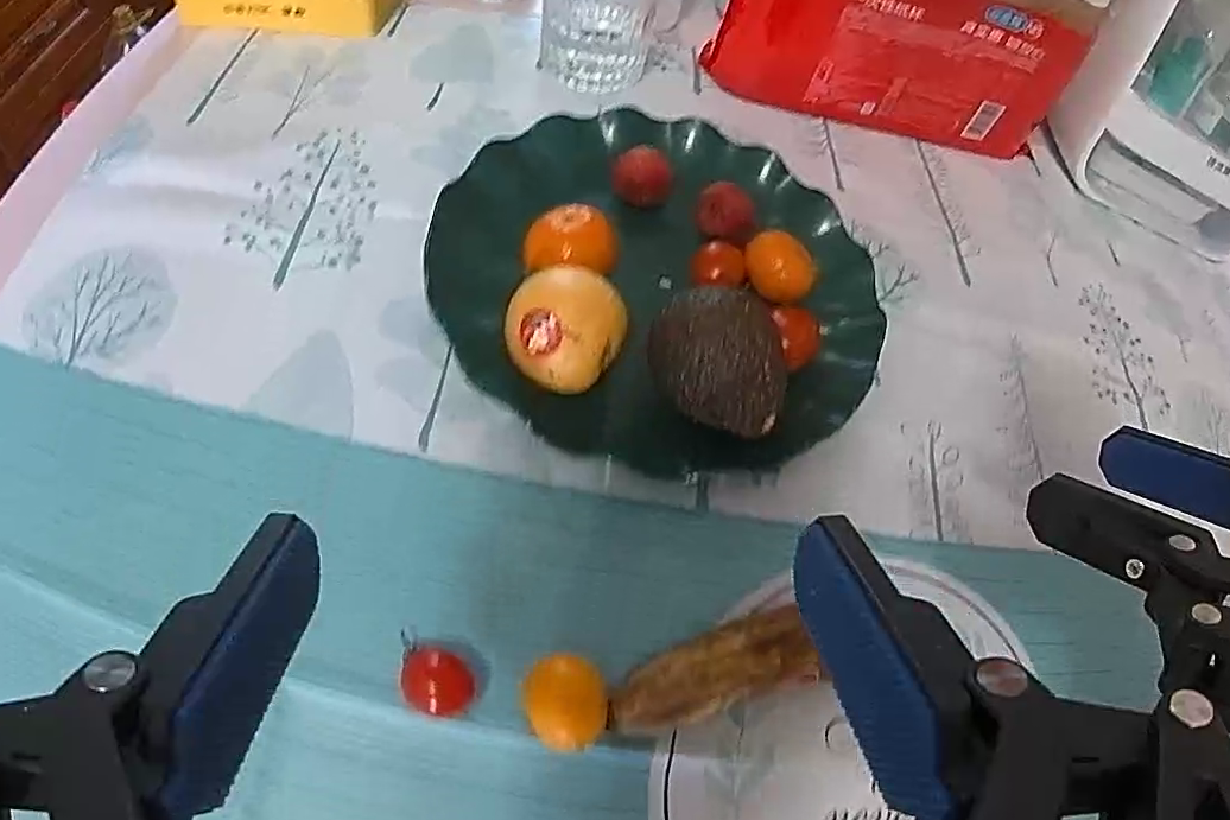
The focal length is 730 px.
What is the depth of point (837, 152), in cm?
48.4
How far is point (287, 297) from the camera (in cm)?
36.2
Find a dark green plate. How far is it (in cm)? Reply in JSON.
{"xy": [482, 213], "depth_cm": 38.8}
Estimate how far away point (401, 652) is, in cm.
26.7
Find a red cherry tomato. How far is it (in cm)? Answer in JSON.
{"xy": [436, 684], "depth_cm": 24.1}
